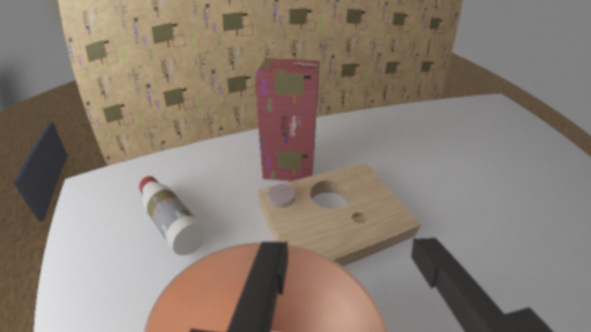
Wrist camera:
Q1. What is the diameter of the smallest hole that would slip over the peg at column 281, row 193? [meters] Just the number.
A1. 0.03

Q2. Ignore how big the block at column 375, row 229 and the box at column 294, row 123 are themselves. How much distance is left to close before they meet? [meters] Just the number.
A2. 0.01

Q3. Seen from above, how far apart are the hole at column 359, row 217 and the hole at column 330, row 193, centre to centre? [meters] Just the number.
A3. 0.05

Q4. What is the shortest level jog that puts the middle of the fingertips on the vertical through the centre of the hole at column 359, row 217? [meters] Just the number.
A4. 0.13

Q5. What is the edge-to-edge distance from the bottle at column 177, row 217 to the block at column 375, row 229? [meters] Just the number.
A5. 0.07

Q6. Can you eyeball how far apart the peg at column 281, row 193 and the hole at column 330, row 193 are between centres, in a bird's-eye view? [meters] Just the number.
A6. 0.06

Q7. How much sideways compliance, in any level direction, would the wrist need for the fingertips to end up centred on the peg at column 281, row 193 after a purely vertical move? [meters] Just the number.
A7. 0.17

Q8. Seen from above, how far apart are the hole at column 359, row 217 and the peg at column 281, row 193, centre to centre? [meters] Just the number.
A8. 0.10

